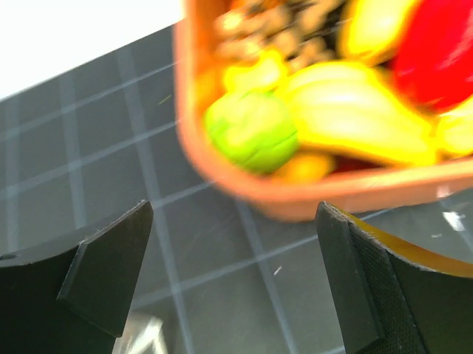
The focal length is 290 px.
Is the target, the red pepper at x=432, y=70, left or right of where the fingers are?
Right
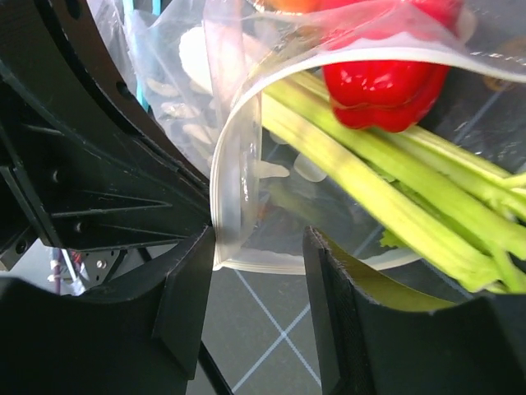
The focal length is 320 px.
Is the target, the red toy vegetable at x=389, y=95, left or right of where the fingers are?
Right
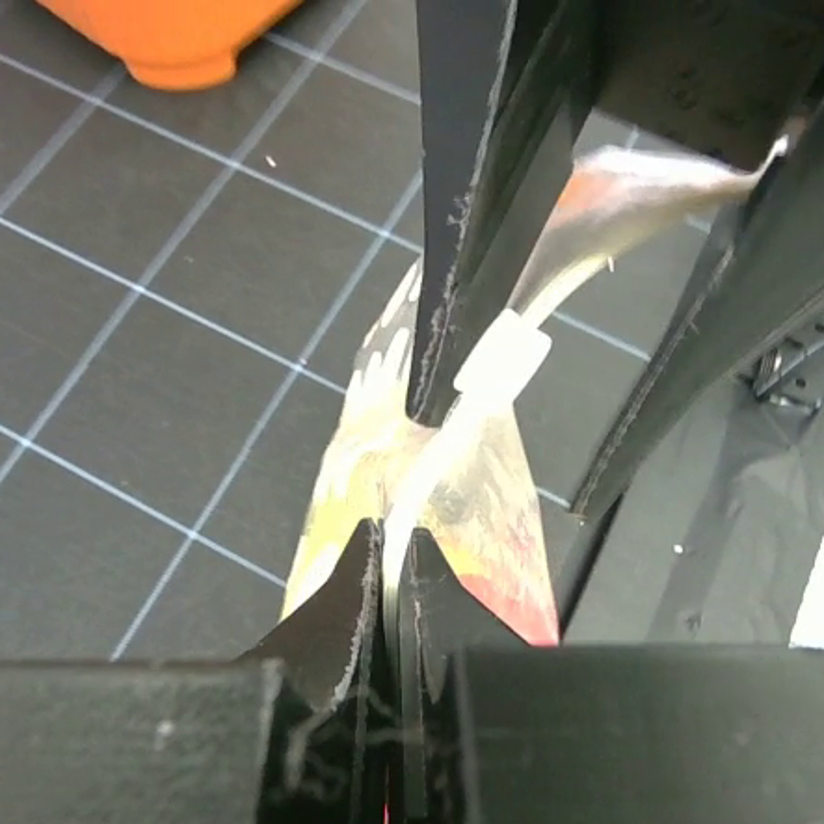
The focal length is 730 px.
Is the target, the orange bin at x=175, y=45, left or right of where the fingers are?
Left
